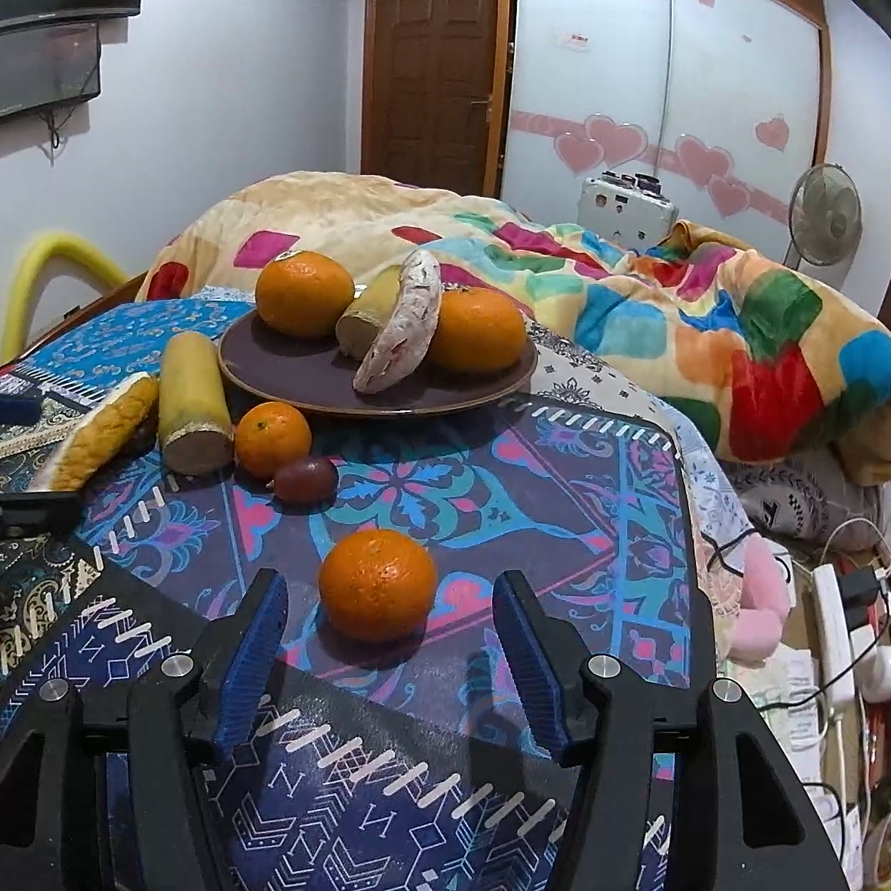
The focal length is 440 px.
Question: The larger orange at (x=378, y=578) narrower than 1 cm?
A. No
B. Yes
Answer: A

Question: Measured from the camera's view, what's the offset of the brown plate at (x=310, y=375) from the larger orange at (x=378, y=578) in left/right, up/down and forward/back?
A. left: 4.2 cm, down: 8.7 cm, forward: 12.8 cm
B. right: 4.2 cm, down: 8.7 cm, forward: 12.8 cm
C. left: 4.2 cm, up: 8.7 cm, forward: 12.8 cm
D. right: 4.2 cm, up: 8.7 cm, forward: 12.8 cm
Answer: C

